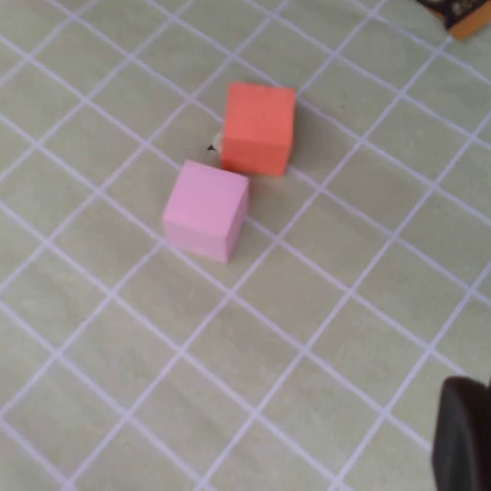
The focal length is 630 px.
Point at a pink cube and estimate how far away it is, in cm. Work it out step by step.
Position in the image: (205, 212)
Endpoints: (192, 252), (219, 169)
Size in the image = √((219 - 192)² + (252 - 169)²) = 87 px
True size ≈ 4.6 cm
Distance from the camera = focal length · true size / size in the image = 630 · 4.6 / 87 = 33.3 cm
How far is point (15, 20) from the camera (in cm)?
40.0
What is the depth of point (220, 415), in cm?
30.9
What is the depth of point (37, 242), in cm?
34.3
